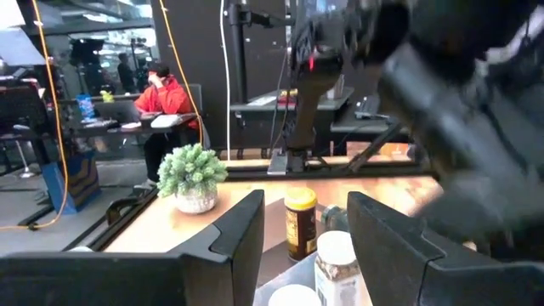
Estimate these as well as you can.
<question>Tell me: the point at (396, 254) or the white-capped bottle at (335, 265), which is nearer the camera?</question>
<answer>The point at (396, 254).</answer>
<question>Could you estimate how far the yellow-lidded jar at (299, 223) is from the camera?</question>
<answer>0.409m.</answer>
<question>Ranking the point at (444, 115) and the point at (16, 240) by distance from the camera, which comes out farther?</question>
<answer>The point at (16, 240).</answer>
<question>Need to know if the point at (208, 60) is further from the camera than the point at (314, 61). Yes or no?</question>
<answer>Yes.</answer>
<question>Give the depth of the point at (166, 41) relative to the camera.</question>
<answer>2.962m.</answer>
